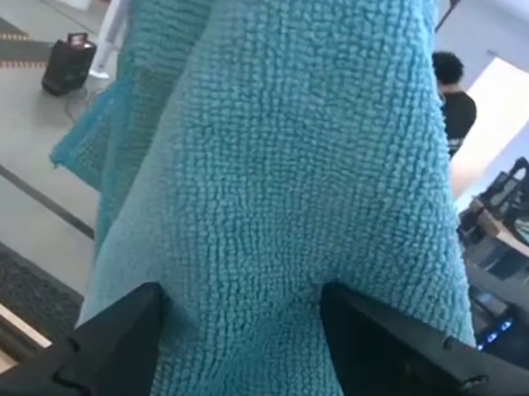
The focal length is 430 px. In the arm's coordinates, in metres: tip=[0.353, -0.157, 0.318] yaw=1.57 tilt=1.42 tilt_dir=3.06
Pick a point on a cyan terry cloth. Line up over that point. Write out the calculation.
Cyan terry cloth: at (257, 145)
Going straight down, the gripper lands at: (243, 297)
Error right in the image: about -0.017 m (as if seen from straight overhead; perspective puts the point's pixel right of the landing spot)
Error up in the image: about 0.006 m
Image right, in the arm's axes = (cos(yaw), sin(yaw)) = (cos(1.57), sin(1.57)) = (0.001, 1.000)
Image up, in the arm's axes = (-sin(yaw), cos(yaw)) = (-1.000, 0.001)
Move = error right * image right + error up * image up = -0.017 * (0.001, 1.000) + 0.006 * (-1.000, 0.001) = (-0.006, -0.017) m
Target = tip + move = (0.353, -0.157) + (-0.006, -0.017) = (0.347, -0.174) m
Distance to move = sqrt((-0.006)^2 + (-0.017)^2) = 0.018 m
Lined up to begin with (within 0.02 m)? 0.018 < 0.02, so yes
